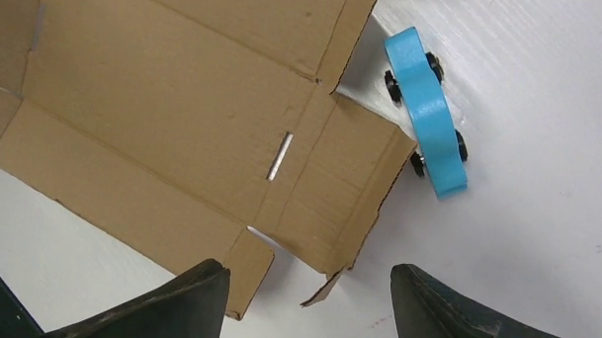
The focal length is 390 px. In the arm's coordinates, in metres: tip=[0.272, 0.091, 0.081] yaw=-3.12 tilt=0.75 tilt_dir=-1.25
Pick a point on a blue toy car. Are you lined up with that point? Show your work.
Blue toy car: at (428, 110)
Spot straight below the gripper: (341, 235)
Gap right in the picture ~ 0.042 m
Gap up in the picture ~ 0.061 m
Picture right, in the arm's axes = (cos(yaw), sin(yaw)) = (cos(-3.12), sin(-3.12)) = (-1.000, -0.022)
Picture up, in the arm's axes = (-sin(yaw), cos(yaw)) = (0.022, -1.000)
Move = gap right * picture right + gap up * picture up = 0.042 * (-1.000, -0.022) + 0.061 * (0.022, -1.000) = (-0.041, -0.062) m
New position = tip + move = (0.272, 0.091) + (-0.041, -0.062) = (0.231, 0.029) m
Length of the move = sqrt((-0.041)**2 + (-0.062)**2) = 0.074 m
Lined up (within 0.02 m)? 0.074 >= 0.02, so no
